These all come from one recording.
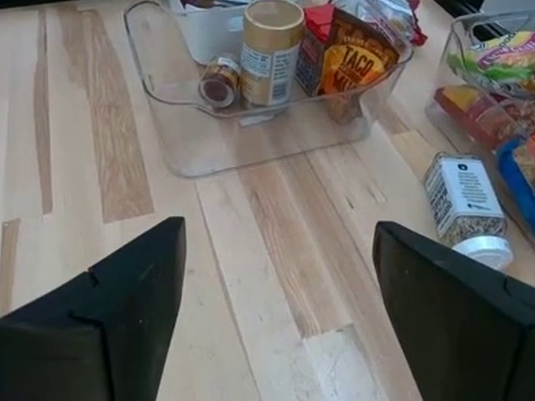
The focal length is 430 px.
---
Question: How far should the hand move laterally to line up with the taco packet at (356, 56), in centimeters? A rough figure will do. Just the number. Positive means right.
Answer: +10

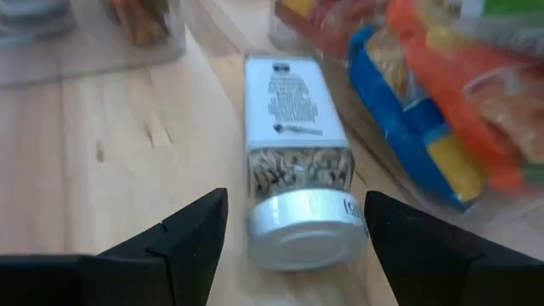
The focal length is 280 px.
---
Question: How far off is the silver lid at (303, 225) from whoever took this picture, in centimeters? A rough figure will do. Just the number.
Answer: 9

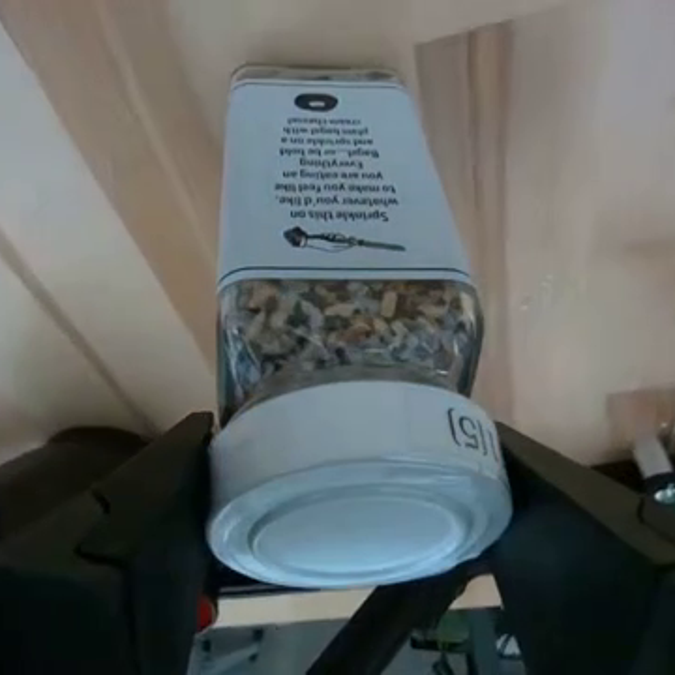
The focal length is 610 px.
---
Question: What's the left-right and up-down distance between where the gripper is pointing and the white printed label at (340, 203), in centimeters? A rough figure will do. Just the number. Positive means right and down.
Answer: (+0, -4)

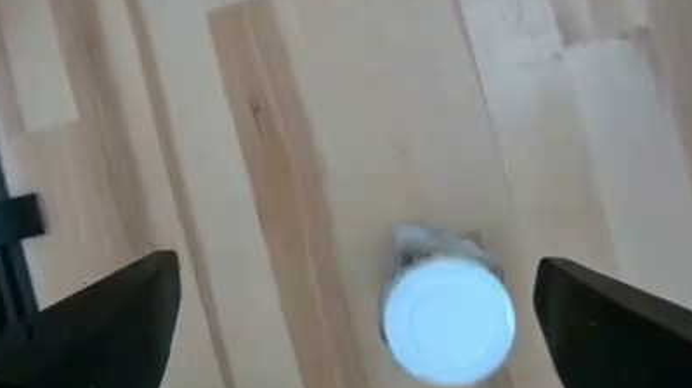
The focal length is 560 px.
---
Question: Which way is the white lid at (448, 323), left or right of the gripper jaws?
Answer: right

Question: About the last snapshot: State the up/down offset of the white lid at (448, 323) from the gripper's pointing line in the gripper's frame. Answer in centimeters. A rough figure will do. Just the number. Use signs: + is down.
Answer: +5

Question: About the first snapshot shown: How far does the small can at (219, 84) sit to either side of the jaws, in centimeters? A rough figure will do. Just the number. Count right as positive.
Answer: -4

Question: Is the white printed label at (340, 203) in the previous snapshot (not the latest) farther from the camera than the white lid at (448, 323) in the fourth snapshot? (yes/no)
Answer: no

